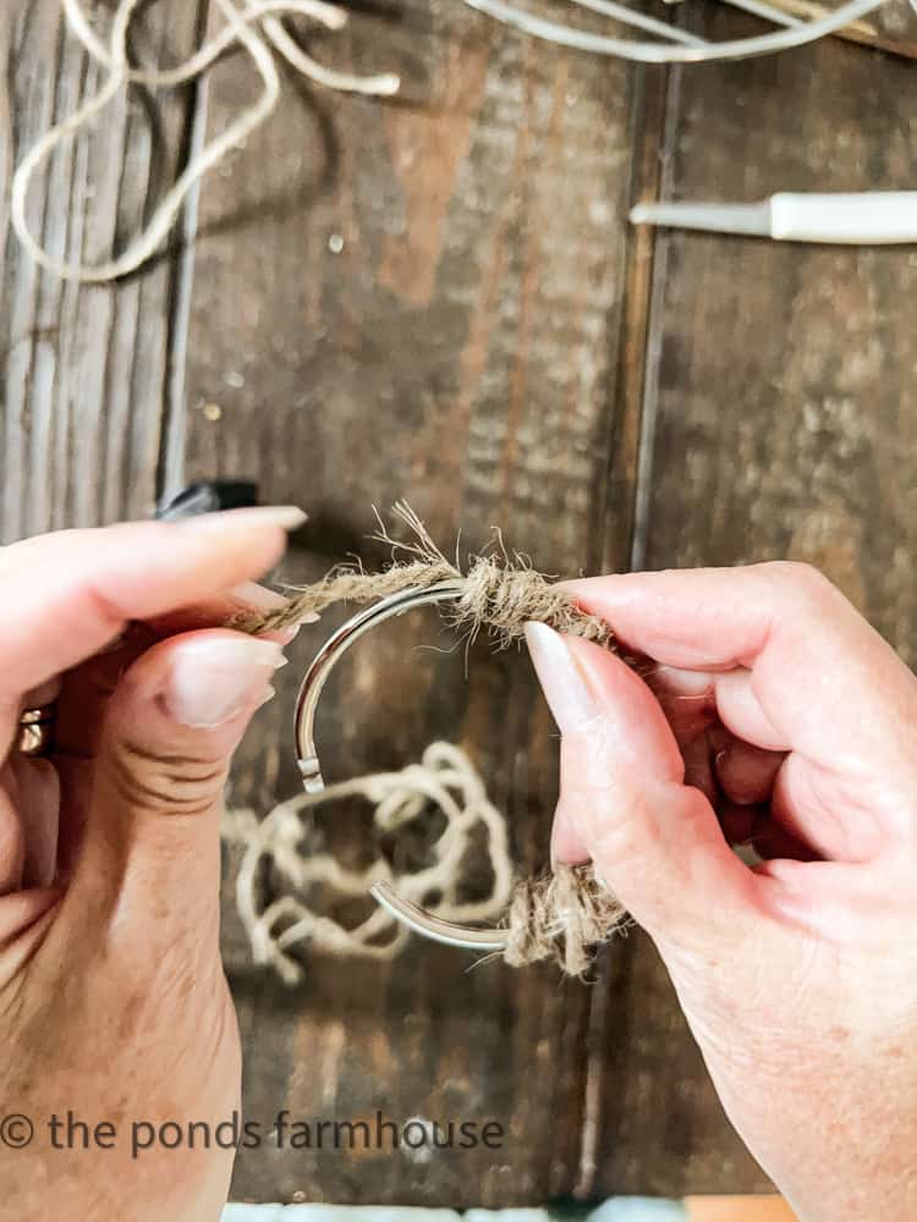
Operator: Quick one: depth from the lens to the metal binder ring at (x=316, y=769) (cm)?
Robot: approx. 20.7cm
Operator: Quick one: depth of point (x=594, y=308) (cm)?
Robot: approx. 23.4cm
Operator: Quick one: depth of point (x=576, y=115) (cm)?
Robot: approx. 23.3cm
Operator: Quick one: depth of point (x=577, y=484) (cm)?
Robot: approx. 23.5cm
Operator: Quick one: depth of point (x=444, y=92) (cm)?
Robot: approx. 23.0cm
